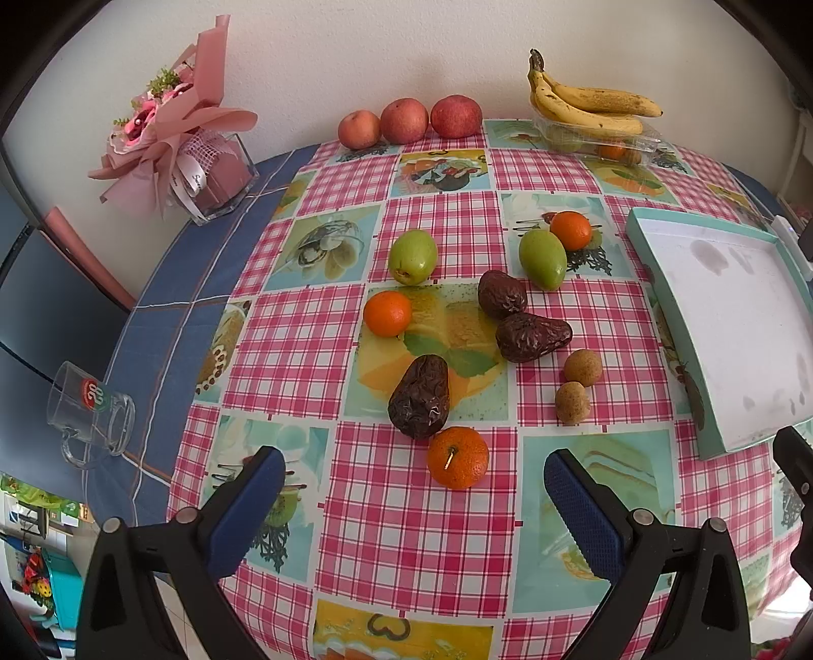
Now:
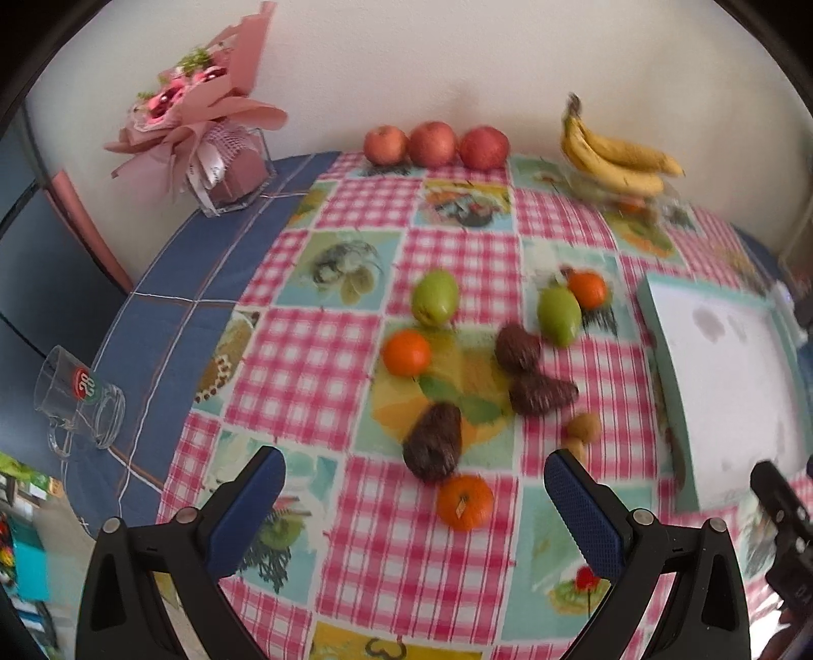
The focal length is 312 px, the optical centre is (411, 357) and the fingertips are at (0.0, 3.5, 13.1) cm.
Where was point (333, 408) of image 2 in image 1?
[322, 379]
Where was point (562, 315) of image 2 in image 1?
[546, 257]
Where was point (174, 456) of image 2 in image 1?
[179, 449]
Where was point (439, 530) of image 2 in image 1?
[435, 492]
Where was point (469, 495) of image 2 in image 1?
[459, 447]
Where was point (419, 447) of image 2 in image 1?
[403, 401]
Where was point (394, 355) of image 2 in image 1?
[375, 316]
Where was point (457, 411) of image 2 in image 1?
[442, 364]
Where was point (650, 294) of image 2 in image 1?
[641, 230]
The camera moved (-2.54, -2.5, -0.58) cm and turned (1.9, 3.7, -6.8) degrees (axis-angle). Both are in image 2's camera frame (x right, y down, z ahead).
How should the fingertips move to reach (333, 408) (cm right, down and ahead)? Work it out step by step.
Match in image 1: (322, 379)
Lens distortion: small
Corrected for the turn = (322, 379) rotated by (-1.9, -3.7, 6.8) degrees = (297, 378)
Parallax in x = 297 - 333 = -36 px
Pixels from centre = 297 - 411 = -114 px
Depth = (focal length × move right - pixels from centre × move ahead) / parallax = (312 × (-2.54) - (-114) × (-0.58)) / (-36) = (-792.48 - 66.12) / (-36) = -858.6 / (-36) = 23.9 cm
Right of the camera ≈ -6.2 cm
Down from the camera ≈ 4.0 cm
Offset = (right, down, depth) - fingertips = (-6.2, 4.0, 23.9) - (0.0, 3.5, 13.1) = (-6.2, 0.5, 10.8) cm
Between the fingers? no
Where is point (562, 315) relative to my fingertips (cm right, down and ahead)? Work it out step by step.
Match in image 1: (546, 257)
Lens distortion: large, but it has little effect on this depth
Corrected for the turn = (546, 257) rotated by (-1.9, -3.7, 6.8) degrees = (531, 286)
Parallax in x = 531 - 562 = -31 px
Pixels from centre = 531 - 411 = 120 px
Depth = (focal length × move right - pixels from centre × move ahead) / parallax = (312 × (-2.54) - 120 × (-0.58)) / (-31) = (-792.48 - (-69.6)) / (-31) = -722.88 / (-31) = 23.3 cm
Right of the camera ≈ 12.4 cm
Down from the camera ≈ -3.4 cm
Offset = (right, down, depth) - fingertips = (12.4, -3.4, 23.3) - (0.0, 3.5, 13.1) = (12.4, -6.9, 10.2) cm
Between the fingers? no
